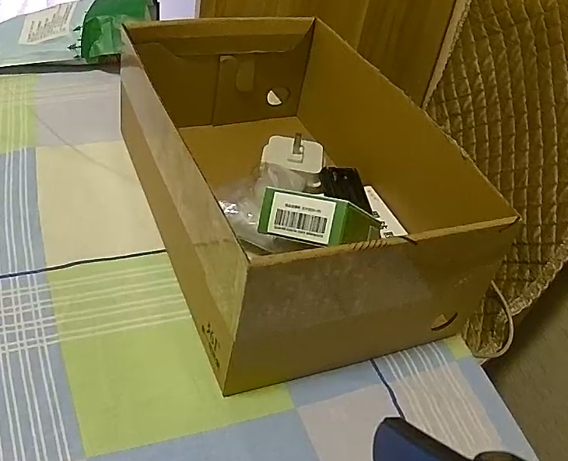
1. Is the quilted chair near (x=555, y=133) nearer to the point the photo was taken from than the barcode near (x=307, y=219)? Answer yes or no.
No
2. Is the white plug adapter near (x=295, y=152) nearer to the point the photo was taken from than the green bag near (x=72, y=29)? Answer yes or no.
Yes
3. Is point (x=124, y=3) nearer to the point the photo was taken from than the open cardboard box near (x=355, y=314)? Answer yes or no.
No
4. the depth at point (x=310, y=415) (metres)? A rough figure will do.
The depth is 0.39 metres.
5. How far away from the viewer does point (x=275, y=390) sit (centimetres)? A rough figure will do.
It's roughly 40 centimetres from the lens.
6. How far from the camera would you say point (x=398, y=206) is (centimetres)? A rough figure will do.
Somewhere near 52 centimetres.
